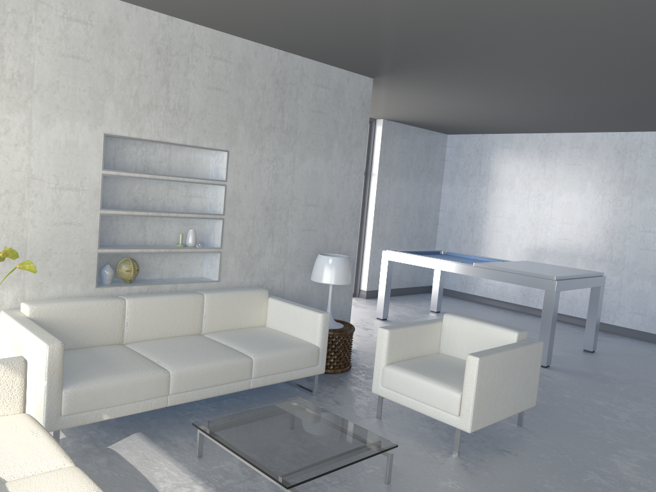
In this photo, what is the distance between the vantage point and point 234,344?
12.4 feet

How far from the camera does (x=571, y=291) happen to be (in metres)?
7.46

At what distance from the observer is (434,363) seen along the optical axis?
3701 millimetres

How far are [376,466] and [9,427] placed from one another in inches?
69.6

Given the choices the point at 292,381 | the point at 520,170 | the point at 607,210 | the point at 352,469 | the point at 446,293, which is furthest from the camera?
the point at 446,293

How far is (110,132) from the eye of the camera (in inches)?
142

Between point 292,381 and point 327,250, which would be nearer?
point 292,381

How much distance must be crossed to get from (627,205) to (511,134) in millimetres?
1878

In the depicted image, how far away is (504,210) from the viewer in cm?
816

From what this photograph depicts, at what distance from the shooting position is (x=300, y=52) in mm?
4459

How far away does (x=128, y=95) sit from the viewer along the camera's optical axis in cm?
365

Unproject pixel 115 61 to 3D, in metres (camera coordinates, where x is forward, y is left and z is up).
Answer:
(3.56, 1.33, 1.16)

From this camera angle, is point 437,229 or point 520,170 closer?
point 520,170

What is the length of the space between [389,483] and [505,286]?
5766mm

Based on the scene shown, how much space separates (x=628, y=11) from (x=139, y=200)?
10.5 feet

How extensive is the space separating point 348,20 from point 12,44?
1.94 meters

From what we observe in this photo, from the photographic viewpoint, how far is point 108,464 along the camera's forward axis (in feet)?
9.21

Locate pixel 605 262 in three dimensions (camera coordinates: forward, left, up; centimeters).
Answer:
(715, -350, -21)

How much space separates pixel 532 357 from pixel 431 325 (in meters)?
0.69

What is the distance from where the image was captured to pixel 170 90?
384cm

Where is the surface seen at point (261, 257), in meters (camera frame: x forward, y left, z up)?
(4.56, 0.53, -0.09)

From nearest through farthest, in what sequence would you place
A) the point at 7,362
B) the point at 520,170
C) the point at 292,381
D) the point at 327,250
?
the point at 7,362 < the point at 292,381 < the point at 327,250 < the point at 520,170

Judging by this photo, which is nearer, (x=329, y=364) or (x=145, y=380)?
(x=145, y=380)
